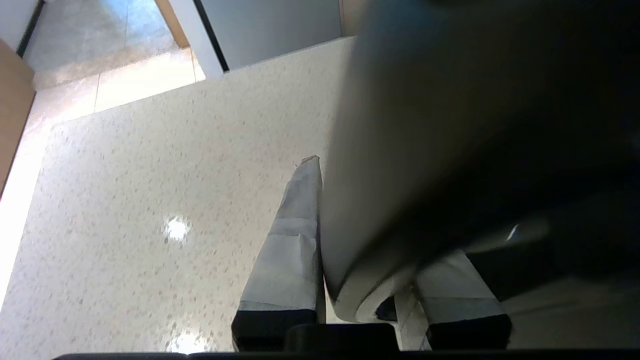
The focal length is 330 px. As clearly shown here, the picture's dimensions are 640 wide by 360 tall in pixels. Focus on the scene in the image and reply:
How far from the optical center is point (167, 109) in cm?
41.1

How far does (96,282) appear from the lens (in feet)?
0.933

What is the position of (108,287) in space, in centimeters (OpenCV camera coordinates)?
(-18.8, 8.9, 28.1)

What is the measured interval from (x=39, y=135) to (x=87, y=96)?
1.098ft

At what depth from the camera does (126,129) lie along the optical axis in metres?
0.400

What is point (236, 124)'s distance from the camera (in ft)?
1.238

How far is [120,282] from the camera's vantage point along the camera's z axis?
0.924 feet

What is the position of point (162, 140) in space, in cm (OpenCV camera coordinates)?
(-18.9, -5.4, 37.9)

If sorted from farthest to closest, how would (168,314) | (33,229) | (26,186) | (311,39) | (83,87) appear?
(83,87), (26,186), (311,39), (33,229), (168,314)

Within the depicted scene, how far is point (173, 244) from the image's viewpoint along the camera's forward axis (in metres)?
0.296

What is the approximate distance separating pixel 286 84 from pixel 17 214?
66.55 inches

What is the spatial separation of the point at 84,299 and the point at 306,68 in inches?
13.43

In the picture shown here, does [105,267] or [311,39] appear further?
[311,39]

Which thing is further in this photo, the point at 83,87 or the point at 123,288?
the point at 83,87

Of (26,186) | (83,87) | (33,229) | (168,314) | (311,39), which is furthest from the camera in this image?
(83,87)

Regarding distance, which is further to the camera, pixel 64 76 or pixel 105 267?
pixel 64 76

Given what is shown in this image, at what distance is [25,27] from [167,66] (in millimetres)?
1495

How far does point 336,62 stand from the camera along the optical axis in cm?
41.7

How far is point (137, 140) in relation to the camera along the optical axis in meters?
0.385

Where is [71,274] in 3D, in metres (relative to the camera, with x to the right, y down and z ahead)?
(-0.229, 0.081, 0.291)

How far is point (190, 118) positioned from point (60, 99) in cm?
211.7

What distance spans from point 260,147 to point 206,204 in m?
0.083

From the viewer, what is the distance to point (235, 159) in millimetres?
345
